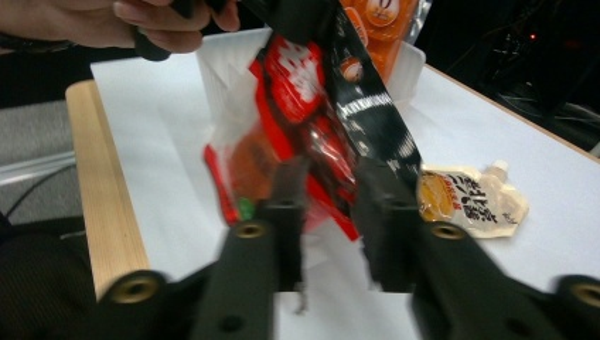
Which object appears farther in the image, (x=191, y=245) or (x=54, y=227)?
(x=54, y=227)

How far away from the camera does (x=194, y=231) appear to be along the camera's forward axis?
0.861 ft

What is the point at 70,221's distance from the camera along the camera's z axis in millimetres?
347

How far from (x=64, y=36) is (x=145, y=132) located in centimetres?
16.2

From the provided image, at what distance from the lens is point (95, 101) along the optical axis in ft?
1.36

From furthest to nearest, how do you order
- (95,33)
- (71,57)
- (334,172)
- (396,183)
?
1. (71,57)
2. (95,33)
3. (334,172)
4. (396,183)

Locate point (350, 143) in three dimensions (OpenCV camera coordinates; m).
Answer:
(0.022, -0.011, 0.136)

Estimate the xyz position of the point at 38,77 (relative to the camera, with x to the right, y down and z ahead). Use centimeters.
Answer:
(-100.8, -35.7, 118.3)

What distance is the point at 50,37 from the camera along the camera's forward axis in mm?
198

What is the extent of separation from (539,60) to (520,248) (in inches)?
76.76

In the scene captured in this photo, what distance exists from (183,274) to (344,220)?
0.494 feet

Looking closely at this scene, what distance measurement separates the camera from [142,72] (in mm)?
447

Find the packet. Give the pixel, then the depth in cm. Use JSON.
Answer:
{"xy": [312, 98], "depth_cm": 14.4}

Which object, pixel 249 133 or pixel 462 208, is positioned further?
pixel 462 208

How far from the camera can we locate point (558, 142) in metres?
0.41

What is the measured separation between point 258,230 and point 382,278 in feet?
0.12

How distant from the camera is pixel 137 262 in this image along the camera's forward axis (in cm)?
24.0

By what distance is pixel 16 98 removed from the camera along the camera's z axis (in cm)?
120.0
